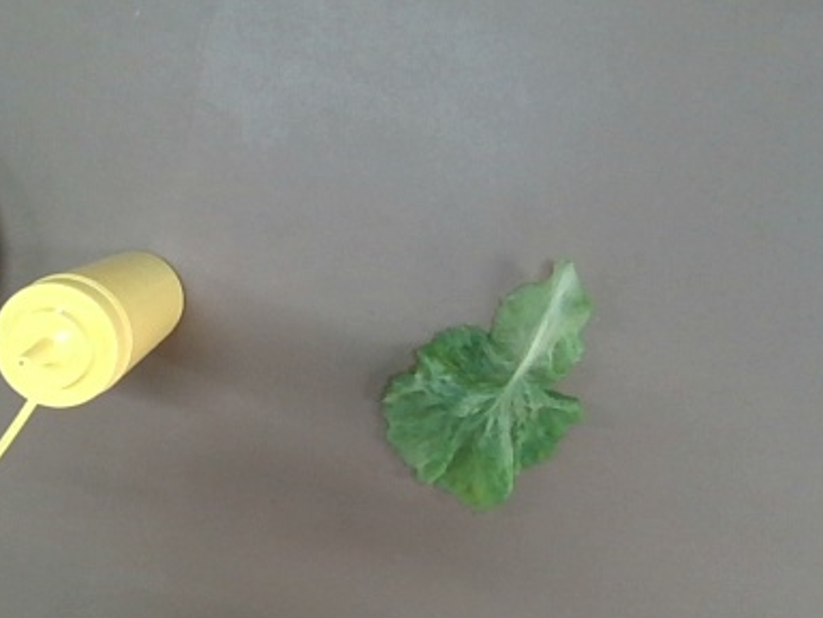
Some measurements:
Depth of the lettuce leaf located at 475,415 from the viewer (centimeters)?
54.5 centimeters

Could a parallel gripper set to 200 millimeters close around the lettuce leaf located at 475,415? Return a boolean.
true

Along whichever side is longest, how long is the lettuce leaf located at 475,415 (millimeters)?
160 millimeters

